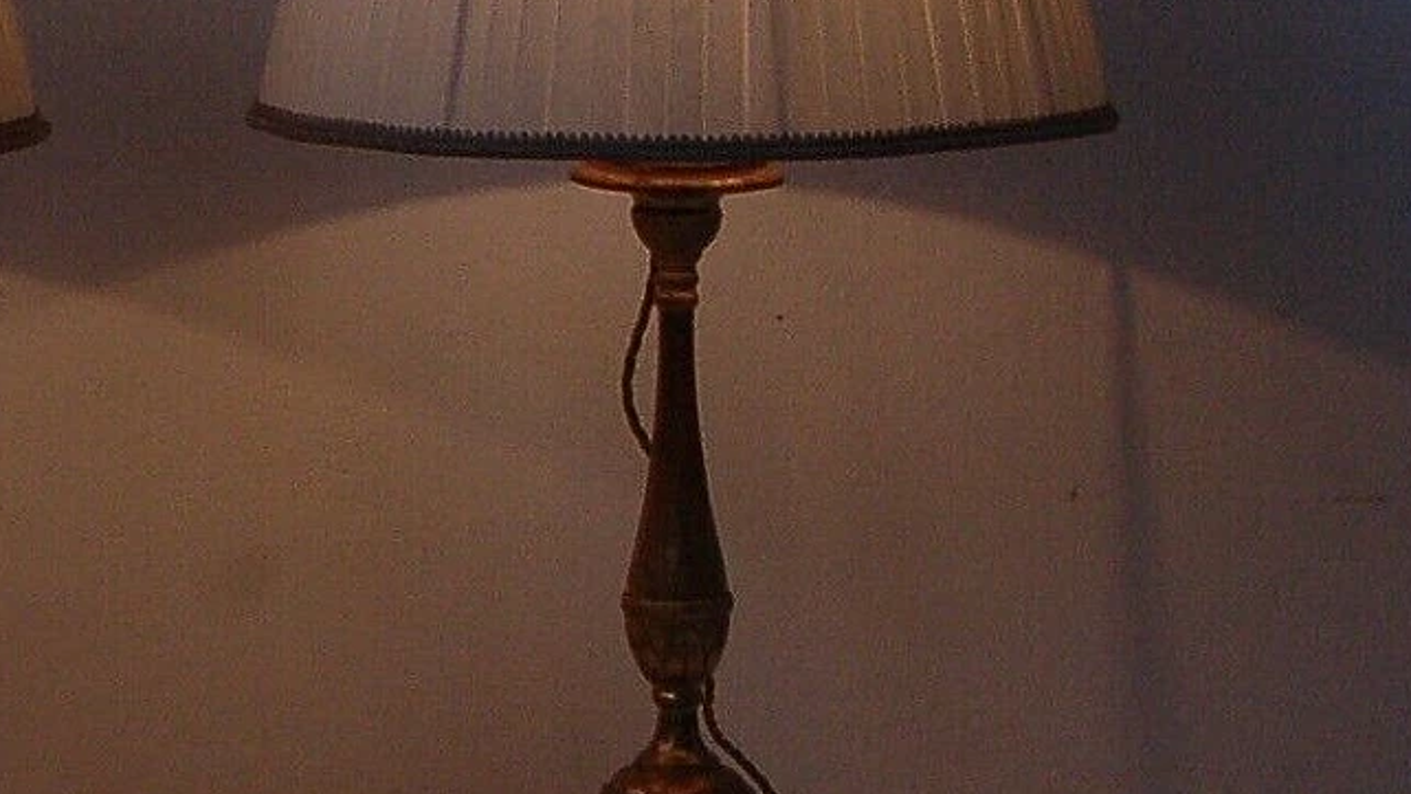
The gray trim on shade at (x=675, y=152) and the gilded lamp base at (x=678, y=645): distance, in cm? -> 28.2
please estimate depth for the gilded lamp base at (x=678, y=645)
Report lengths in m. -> 2.215
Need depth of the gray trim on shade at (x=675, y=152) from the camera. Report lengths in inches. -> 80.1
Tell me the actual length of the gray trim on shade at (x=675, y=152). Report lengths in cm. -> 32.6
